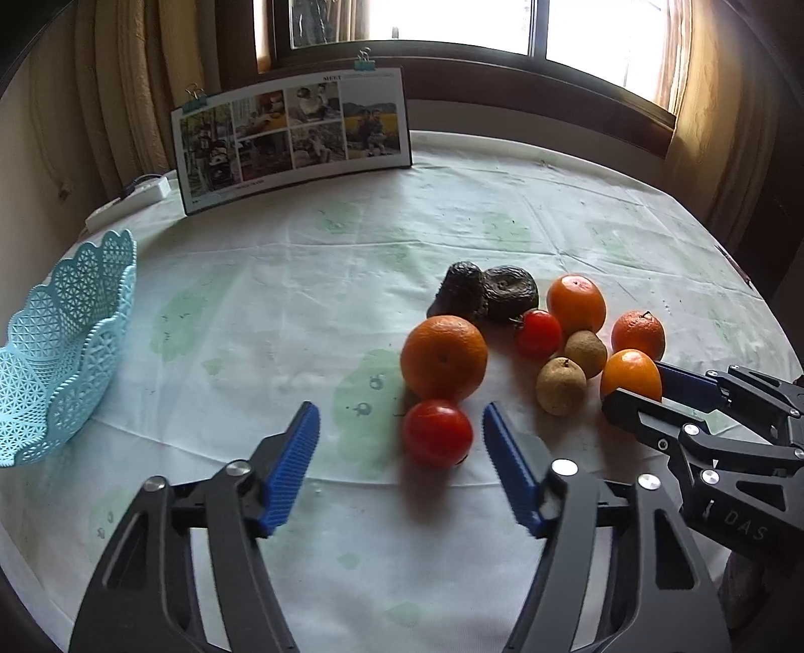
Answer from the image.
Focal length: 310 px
Side to side, the width of the tomato is about 3 cm.
